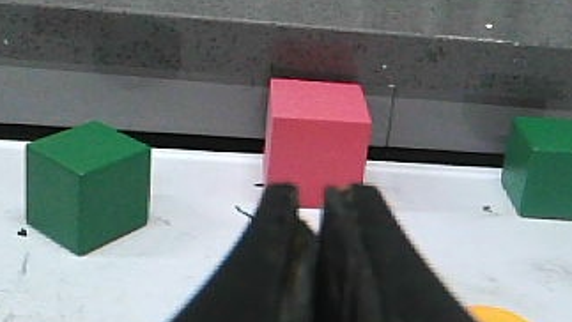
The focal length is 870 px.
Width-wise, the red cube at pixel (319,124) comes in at 6.1 cm.
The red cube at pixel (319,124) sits 51.1 cm from the camera.
